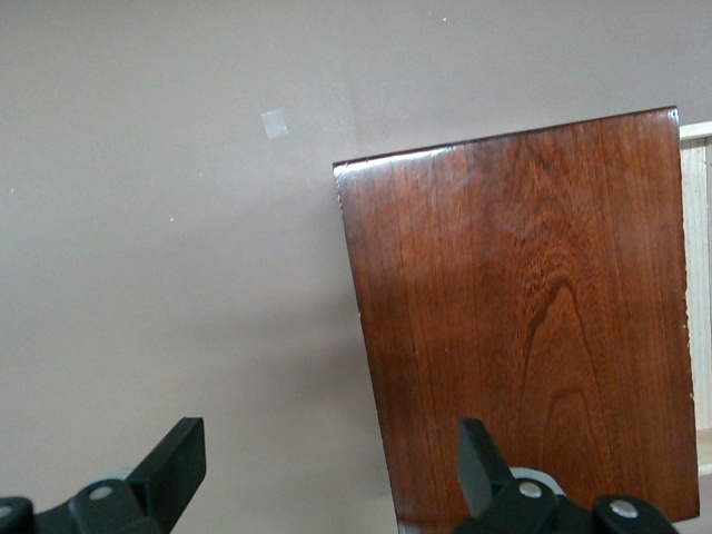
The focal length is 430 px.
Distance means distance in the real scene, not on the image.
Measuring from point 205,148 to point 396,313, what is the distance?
323mm

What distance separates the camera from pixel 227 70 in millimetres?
490

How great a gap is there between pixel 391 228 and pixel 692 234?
320mm

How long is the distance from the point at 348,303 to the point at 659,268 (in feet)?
1.058

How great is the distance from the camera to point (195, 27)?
18.95 inches

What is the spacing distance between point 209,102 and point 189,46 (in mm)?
65

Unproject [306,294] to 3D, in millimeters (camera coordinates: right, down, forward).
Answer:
(-65, 28, 532)

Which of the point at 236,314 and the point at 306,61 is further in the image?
the point at 236,314

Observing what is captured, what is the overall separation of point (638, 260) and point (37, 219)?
622mm

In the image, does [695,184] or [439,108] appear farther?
[439,108]

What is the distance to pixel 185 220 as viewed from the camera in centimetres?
51.2

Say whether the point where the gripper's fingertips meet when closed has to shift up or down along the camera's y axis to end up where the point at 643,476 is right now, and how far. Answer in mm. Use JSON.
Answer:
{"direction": "down", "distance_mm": 110}

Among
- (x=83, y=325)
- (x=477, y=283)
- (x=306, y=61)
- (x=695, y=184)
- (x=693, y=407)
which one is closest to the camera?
(x=477, y=283)

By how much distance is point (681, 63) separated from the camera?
0.514m

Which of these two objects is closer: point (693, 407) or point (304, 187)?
point (693, 407)

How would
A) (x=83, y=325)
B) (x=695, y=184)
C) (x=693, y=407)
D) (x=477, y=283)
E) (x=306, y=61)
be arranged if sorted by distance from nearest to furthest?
(x=477, y=283), (x=693, y=407), (x=695, y=184), (x=306, y=61), (x=83, y=325)

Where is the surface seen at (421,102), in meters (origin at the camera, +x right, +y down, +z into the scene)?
(0.072, -0.199, 0.506)

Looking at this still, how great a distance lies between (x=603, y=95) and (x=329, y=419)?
526 mm

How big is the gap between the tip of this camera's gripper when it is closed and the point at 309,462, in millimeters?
446

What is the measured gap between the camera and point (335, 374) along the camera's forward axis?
549 millimetres

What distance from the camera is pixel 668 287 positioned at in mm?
333

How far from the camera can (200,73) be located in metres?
0.489

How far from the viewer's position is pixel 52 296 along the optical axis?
1.699 feet

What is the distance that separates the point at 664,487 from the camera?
1.184 feet

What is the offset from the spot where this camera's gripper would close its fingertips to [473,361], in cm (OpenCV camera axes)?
(9.9, 0.7, 17.1)

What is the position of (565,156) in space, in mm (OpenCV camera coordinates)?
(152, -85, 316)

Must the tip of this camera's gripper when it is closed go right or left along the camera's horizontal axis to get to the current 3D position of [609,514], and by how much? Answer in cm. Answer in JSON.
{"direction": "right", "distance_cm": 6.6}
